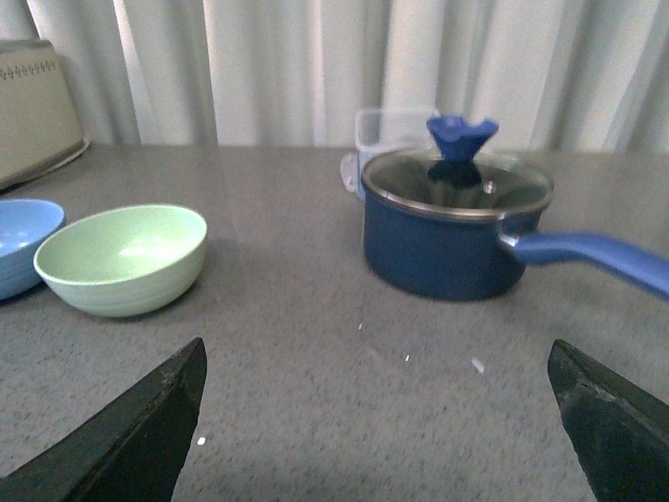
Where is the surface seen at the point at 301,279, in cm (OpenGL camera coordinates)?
(-3.2, -2.3, -40.0)

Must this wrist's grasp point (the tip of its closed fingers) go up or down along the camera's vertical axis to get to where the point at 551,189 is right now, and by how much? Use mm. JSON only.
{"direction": "up", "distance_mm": 78}

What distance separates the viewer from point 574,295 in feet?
1.234

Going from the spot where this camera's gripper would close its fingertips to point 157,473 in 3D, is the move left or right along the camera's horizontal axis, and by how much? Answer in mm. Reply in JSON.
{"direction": "left", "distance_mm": 42}

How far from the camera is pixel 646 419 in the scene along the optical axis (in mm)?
73

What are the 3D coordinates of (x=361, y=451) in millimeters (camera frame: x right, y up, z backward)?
(16, -116, -246)

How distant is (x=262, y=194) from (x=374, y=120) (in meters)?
0.268

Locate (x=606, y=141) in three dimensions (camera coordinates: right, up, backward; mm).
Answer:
(482, 203, -731)

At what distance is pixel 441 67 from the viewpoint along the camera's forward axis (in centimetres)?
68.7

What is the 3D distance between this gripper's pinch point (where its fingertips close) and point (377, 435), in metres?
0.178

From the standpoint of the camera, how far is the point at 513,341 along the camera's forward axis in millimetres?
325

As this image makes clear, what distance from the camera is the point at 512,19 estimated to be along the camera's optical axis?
24.99 inches

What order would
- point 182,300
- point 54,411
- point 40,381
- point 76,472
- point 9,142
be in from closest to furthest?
1. point 76,472
2. point 54,411
3. point 40,381
4. point 182,300
5. point 9,142

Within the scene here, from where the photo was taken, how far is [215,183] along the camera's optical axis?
24.40 inches

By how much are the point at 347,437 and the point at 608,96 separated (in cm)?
74.2

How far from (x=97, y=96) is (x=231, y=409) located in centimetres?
72.5

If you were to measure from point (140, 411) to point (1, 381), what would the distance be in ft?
1.000

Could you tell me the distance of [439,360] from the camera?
30.8cm

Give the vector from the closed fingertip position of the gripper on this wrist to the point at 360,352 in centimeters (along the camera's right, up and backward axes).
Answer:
(1.1, -5.1, -21.5)

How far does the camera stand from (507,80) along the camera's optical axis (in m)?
0.682

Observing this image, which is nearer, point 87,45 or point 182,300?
point 182,300

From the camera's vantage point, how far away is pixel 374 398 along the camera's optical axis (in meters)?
0.278

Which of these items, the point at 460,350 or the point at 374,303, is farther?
the point at 374,303

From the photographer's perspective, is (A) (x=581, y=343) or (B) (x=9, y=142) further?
(B) (x=9, y=142)

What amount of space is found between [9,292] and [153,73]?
1.658 ft

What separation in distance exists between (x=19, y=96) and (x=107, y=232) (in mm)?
392

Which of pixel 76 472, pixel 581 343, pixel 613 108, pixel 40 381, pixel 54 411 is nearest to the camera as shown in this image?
pixel 76 472
